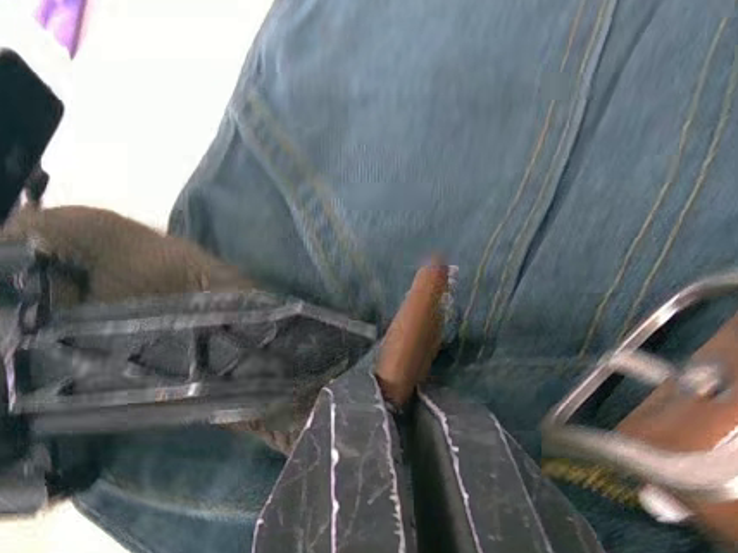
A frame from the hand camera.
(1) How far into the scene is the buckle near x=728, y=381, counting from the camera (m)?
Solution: 0.091 metres.
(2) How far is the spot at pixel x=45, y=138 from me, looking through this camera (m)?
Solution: 0.157 metres.
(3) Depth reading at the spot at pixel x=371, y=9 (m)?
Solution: 0.244 metres.
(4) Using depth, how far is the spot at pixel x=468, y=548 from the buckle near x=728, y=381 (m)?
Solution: 0.049 metres.
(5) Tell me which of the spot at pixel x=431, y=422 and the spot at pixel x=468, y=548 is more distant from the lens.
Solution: The spot at pixel x=431, y=422.
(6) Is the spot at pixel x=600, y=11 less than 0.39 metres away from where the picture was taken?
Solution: Yes.
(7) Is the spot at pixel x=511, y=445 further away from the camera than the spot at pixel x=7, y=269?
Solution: No.
